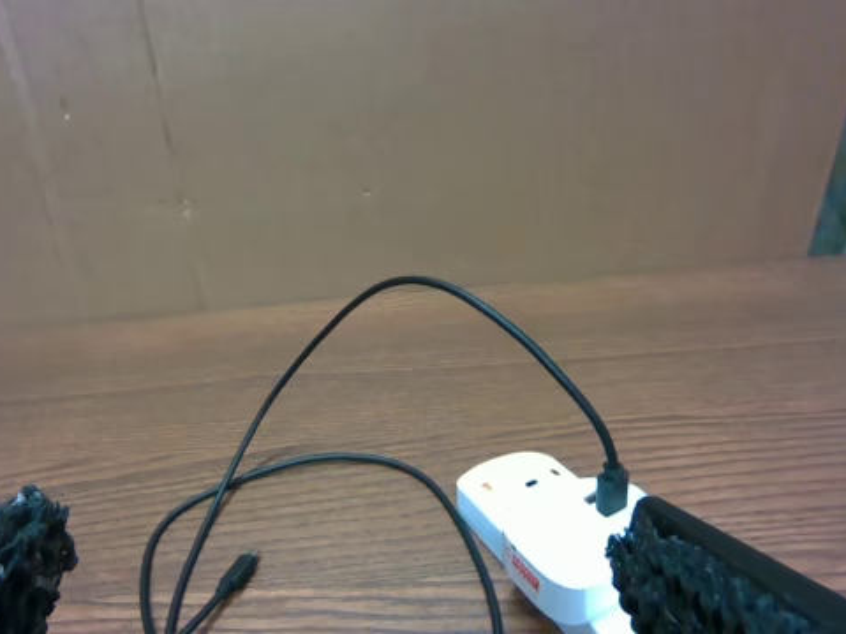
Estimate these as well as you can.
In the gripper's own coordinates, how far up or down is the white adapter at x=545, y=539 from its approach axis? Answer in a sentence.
For the arm to point straight at the white adapter at x=545, y=539, its up/down shift in the tool frame is 122 mm down.

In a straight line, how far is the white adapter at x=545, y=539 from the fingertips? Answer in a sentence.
The Euclidean distance from the gripper fingertips to the white adapter at x=545, y=539 is 187 mm.

